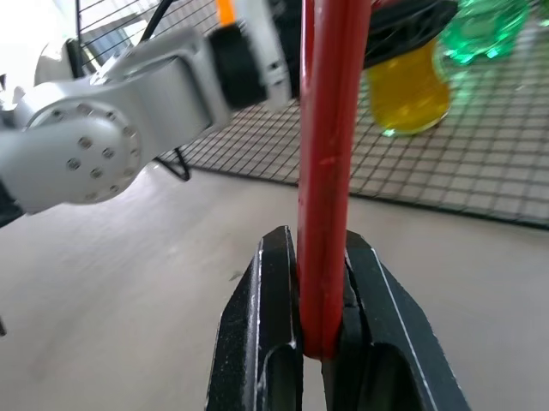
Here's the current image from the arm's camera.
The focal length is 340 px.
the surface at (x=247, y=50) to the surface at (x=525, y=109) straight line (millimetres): 196
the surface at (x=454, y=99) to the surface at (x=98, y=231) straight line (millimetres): 352
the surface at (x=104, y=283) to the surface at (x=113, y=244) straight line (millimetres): 47
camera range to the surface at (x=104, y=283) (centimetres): 28.7
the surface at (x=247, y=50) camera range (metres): 0.172
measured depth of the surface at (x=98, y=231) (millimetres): 349
